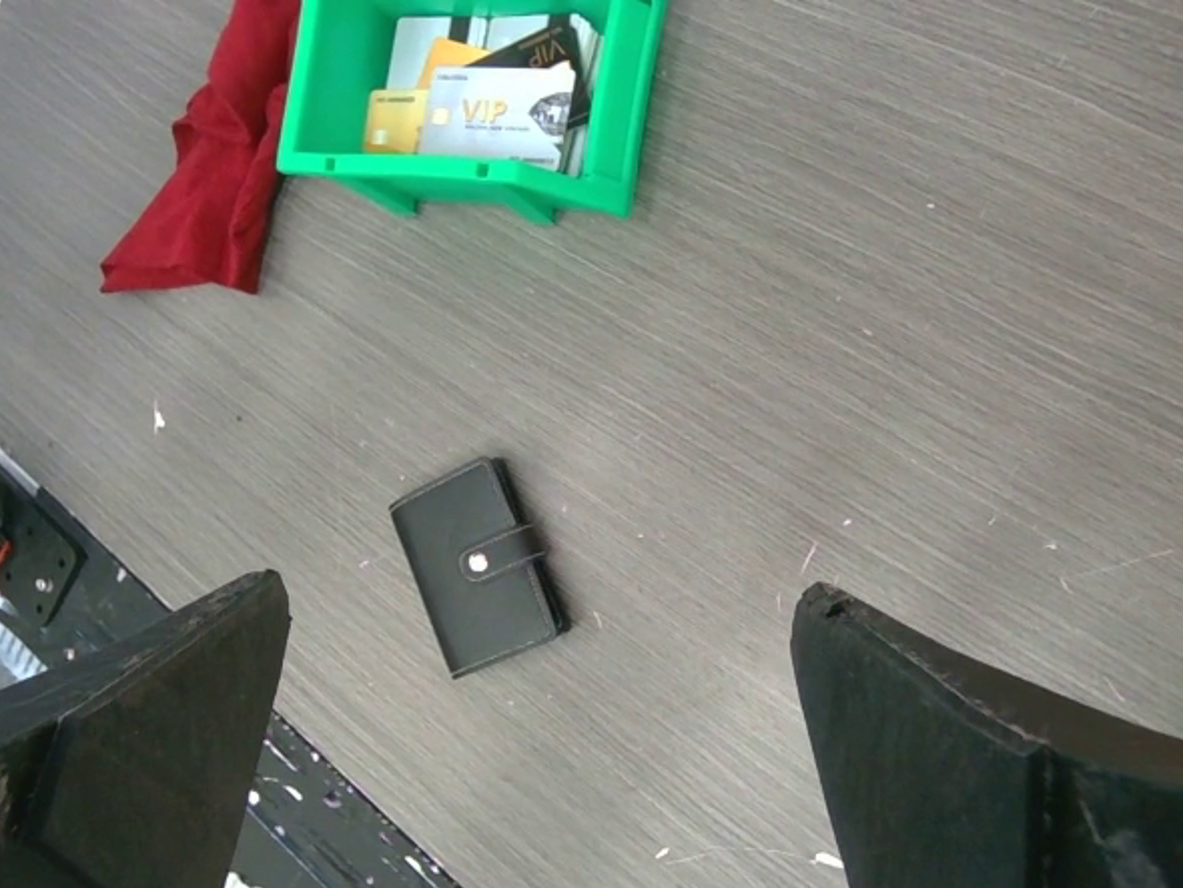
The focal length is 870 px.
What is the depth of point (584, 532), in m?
0.467
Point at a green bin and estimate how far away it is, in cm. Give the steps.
Location: (335, 69)
Opposite edges: (287, 111), (646, 111)
Size in the image = 646 - 287 = 359 px
Actual size: about 18.6 cm
Depth = focal length * actual size / size in the image = 870 * 18.6 / 359 = 45.1 cm
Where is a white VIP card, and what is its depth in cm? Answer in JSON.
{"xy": [496, 105], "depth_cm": 46.4}
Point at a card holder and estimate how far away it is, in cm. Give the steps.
Location: (472, 542)
Opposite edges: (446, 476), (513, 652)
Size in the image = sqrt((513 - 446)^2 + (652 - 476)^2) = 188 px
Actual size: about 10.2 cm
Depth = focal length * actual size / size in the image = 870 * 10.2 / 188 = 47.2 cm
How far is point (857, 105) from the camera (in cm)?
41.7
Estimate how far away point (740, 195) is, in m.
0.438
